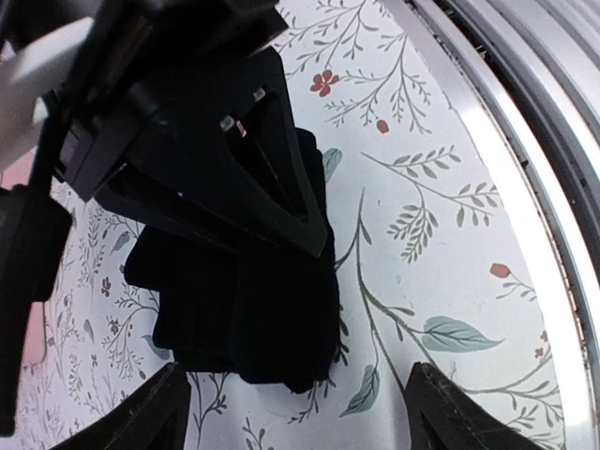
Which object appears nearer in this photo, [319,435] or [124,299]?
[319,435]

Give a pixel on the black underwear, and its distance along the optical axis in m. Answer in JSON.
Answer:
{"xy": [242, 314], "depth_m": 0.115}

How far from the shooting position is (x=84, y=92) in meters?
0.066

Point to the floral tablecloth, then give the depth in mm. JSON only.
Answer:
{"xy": [441, 234], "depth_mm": 126}

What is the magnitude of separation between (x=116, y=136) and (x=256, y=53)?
0.181 ft

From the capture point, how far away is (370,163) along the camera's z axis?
0.149 meters

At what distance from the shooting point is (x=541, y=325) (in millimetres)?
96

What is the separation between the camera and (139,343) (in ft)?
0.641

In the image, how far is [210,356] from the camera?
153 millimetres

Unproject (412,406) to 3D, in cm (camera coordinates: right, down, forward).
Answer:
(3.7, 6.1, 8.8)

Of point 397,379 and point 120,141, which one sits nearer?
point 120,141

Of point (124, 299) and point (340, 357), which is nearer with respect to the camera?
point (340, 357)

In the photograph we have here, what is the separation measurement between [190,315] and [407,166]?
0.426ft

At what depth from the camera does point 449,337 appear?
0.113 meters

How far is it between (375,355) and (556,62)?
171 mm

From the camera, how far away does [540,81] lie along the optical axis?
0.115 m

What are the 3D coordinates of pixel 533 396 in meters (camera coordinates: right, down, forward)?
(0.094, 0.070, 0.090)

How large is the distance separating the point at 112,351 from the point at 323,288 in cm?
19.4

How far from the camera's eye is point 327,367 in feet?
0.401
